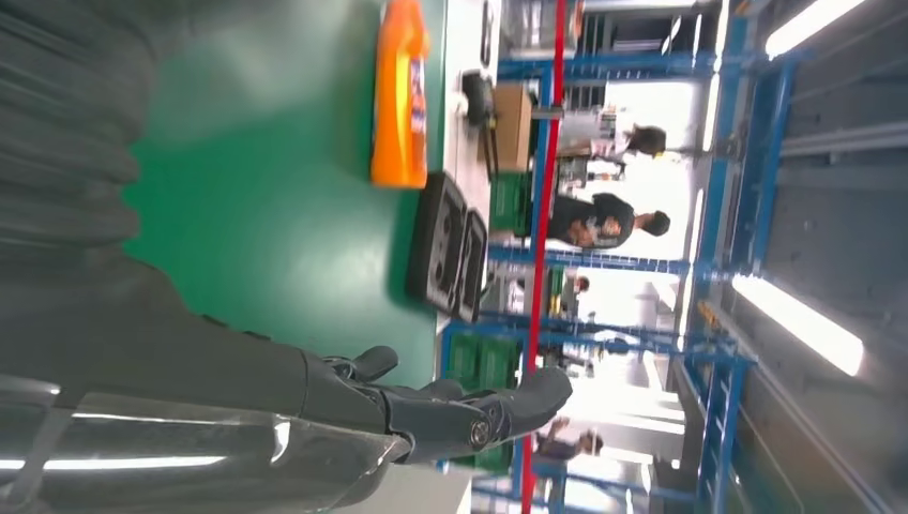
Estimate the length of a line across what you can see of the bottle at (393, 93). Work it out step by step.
Real size ~ 7.1 cm
Opposite edges: (376, 93), (424, 94)
Size in the image = sqrt((424 - 376)**2 + (94 - 93)**2) = 48 px
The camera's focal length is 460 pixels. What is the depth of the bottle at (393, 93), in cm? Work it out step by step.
Depth = focal length * real size / size in the image = 460 * 7.1 / 48 = 68.0 cm
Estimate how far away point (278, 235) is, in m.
0.513
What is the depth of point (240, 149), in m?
0.438
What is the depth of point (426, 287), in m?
0.881
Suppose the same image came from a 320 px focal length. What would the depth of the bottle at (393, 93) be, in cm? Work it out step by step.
Depth = focal length * real size / size in the image = 320 * 7.1 / 48 = 47.3 cm
